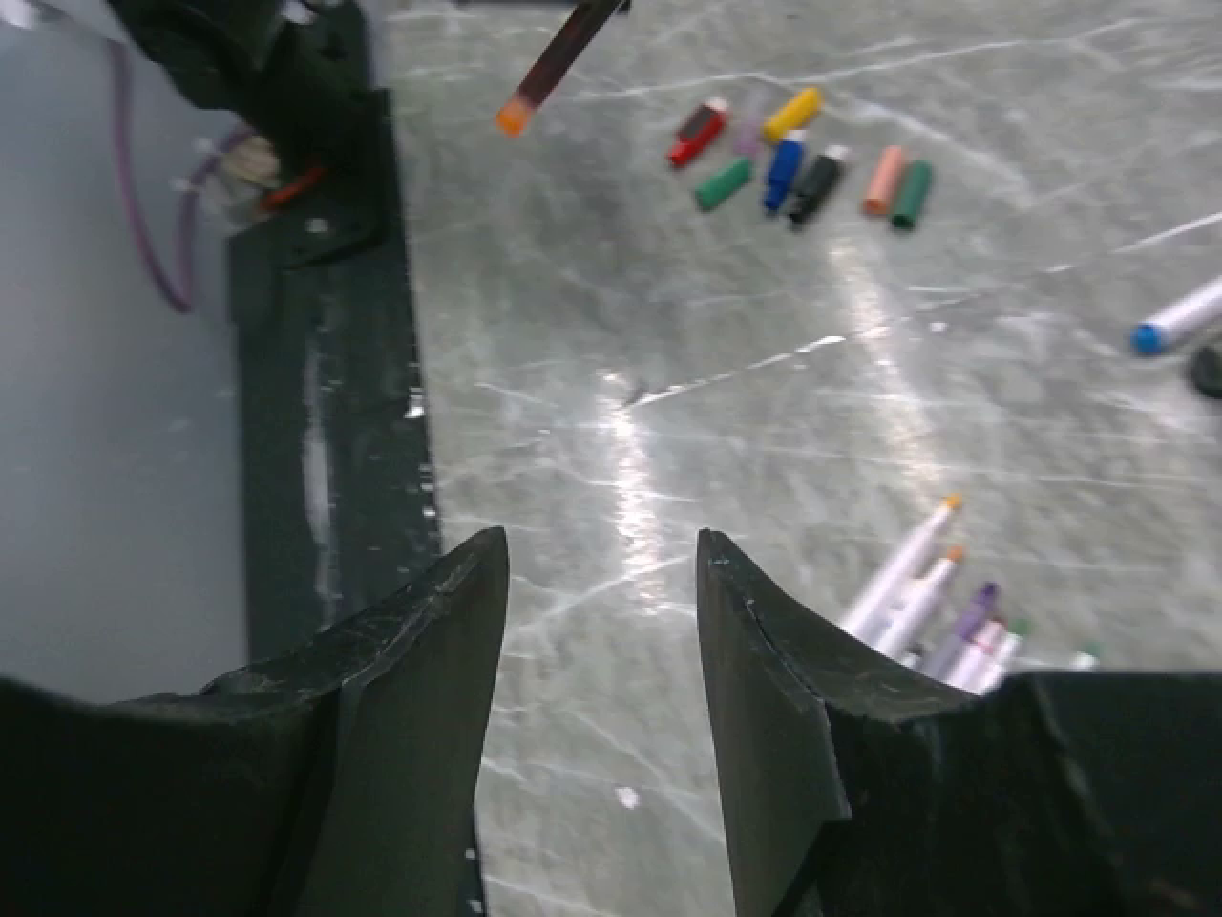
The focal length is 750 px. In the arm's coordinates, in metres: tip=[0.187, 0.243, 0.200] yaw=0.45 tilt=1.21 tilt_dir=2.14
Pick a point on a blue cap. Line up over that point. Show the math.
Blue cap: at (1148, 339)
Going straight down, the gripper lands at: (749, 631)
Error right in the image ≈ 0.166 m
Error up in the image ≈ 0.109 m
Image right, in the arm's axes = (cos(yaw), sin(yaw)) = (cos(0.45), sin(0.45)) = (0.900, 0.435)
Image up, in the arm's axes = (-sin(yaw), cos(yaw)) = (-0.435, 0.900)
Move = error right × image right + error up × image up = 0.166 × (0.900, 0.435) + 0.109 × (-0.435, 0.900) = (0.102, 0.170) m
New position = tip + move = (0.187, 0.243) + (0.102, 0.170) = (0.289, 0.413) m
Distance to move = √(0.102² + 0.170²) = 0.198 m
Lined up already (within 0.02 m)? 0.198 ≥ 0.02, so no
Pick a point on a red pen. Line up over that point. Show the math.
Red pen: at (707, 123)
Going straight down, the gripper lands at: (749, 631)
Error right in the image ≈ -0.007 m
Error up in the image ≈ 0.254 m
Image right, in the arm's axes = (cos(yaw), sin(yaw)) = (cos(0.45), sin(0.45)) = (0.900, 0.435)
Image up, in the arm's axes = (-sin(yaw), cos(yaw)) = (-0.435, 0.900)
Move = error right × image right + error up × image up = -0.007 × (0.900, 0.435) + 0.254 × (-0.435, 0.900) = (-0.117, 0.226) m
New position = tip + move = (0.187, 0.243) + (-0.117, 0.226) = (0.070, 0.469) m
Distance to move = √((-0.117)² + 0.226²) = 0.254 m
Lined up already (within 0.02 m)? 0.254 ≥ 0.02, so no
